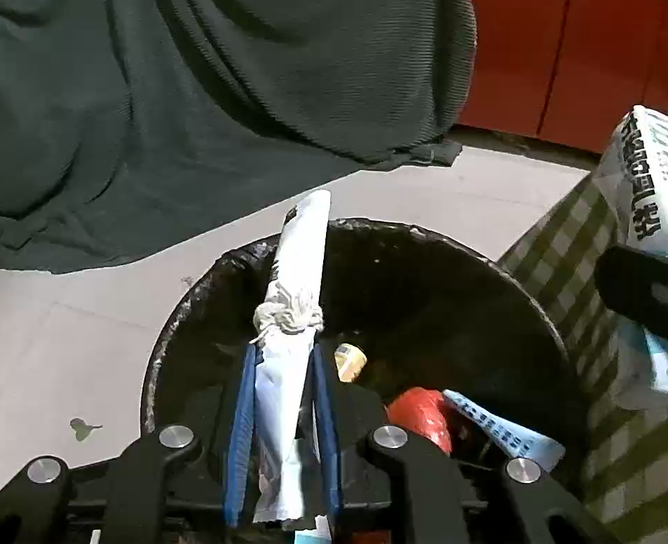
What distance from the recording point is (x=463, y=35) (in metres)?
1.019

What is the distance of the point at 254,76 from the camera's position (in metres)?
1.155

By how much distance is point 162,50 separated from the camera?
110.7 cm

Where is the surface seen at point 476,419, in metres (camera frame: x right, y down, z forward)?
(0.080, 0.081, 0.220)

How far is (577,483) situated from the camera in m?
0.171

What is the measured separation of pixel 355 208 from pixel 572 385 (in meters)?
0.935

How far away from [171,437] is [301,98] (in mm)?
1252

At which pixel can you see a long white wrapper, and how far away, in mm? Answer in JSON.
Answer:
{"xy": [296, 301], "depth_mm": 135}

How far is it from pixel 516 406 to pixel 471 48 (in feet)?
3.582

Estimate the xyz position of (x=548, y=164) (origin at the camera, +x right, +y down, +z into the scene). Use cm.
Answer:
(73.7, -35.0, 131.2)

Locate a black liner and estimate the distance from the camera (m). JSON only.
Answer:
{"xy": [516, 301], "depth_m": 0.249}

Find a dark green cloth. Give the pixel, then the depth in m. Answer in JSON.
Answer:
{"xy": [181, 62], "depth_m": 1.145}

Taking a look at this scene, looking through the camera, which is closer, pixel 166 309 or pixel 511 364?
pixel 511 364

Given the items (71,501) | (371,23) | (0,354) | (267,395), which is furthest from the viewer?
(371,23)

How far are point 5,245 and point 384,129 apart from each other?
1.136 m

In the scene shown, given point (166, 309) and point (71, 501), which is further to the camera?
point (166, 309)

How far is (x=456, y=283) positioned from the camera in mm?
275

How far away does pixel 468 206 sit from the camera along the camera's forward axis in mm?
1141

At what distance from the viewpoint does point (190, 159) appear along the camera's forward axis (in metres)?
1.204

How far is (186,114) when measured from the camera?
1199 mm
